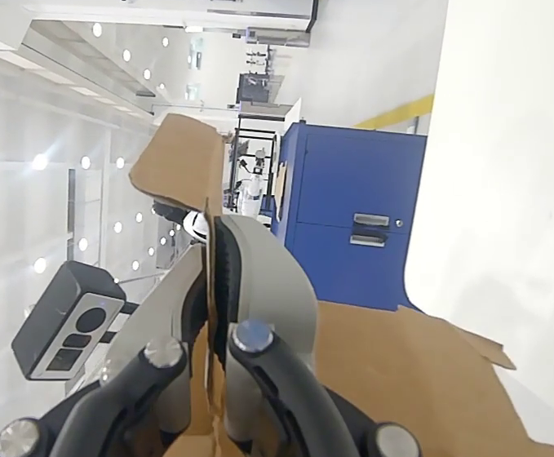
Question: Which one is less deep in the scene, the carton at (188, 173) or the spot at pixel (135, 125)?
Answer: carton at (188, 173)

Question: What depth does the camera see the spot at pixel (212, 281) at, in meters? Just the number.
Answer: 0.112

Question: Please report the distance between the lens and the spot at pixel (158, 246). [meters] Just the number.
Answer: 7.255

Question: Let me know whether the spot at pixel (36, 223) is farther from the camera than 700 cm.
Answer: no

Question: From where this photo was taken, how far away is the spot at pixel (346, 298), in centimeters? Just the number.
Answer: 128.0

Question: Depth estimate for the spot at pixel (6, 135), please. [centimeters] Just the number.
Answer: 458.3

